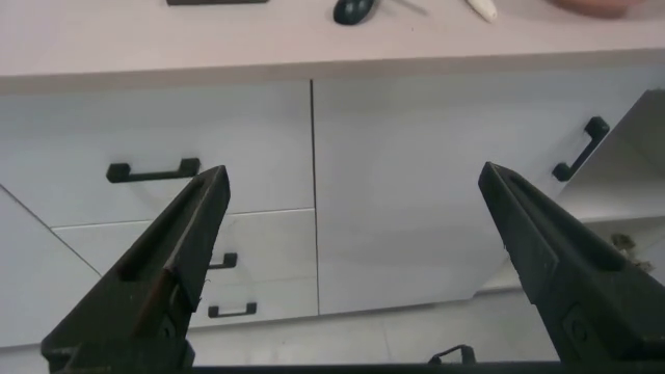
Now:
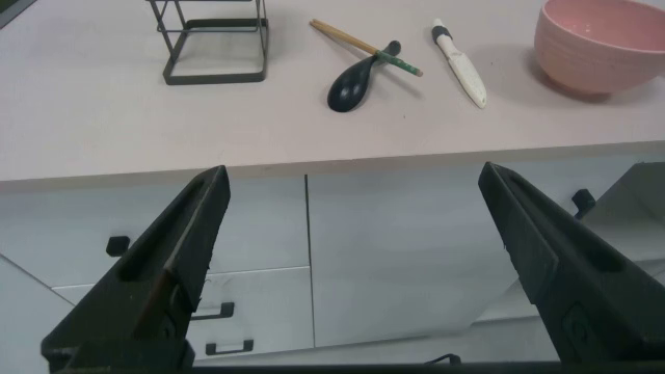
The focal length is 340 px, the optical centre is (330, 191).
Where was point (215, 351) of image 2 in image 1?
[218, 314]
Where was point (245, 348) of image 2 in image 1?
[248, 311]
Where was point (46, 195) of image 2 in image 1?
[42, 103]
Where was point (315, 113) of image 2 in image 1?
[320, 25]
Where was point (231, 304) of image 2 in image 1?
[234, 256]
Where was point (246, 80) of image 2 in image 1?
[252, 2]
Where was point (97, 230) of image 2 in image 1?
[95, 152]
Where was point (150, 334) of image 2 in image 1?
on the gripper
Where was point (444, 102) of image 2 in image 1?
[451, 18]
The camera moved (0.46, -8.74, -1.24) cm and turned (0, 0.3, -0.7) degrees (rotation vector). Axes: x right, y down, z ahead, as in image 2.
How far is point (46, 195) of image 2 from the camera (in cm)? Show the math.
In image 1: (42, 103)
Lens distortion: small
With the camera's turn undone = (42, 103) rotated by (0, -0.3, 0.7) degrees = (40, 99)
Parallax in y = 99 - 195 = -96 px
Pixels from centre = 99 - 191 = -92 px
Depth = (focal length * move down - pixels from centre * move ahead) / parallax = (340 * (-8.74) - (-92) * (-1.24)) / (-96) = (-2971.6 - 114.08) / (-96) = -3085.68 / (-96) = 32.1 cm
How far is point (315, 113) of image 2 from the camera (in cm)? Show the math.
In image 1: (320, 25)
Lens distortion: small
With the camera's turn undone = (320, 25) rotated by (0, -0.3, 0.7) degrees = (320, 25)
Parallax in y = 25 - 113 = -88 px
Pixels from centre = 25 - 191 = -166 px
Depth = (focal length * move down - pixels from centre * move ahead) / parallax = (340 * (-8.74) - (-166) * (-1.24)) / (-88) = (-2971.6 - 205.84) / (-88) = -3177.44 / (-88) = 36.1 cm
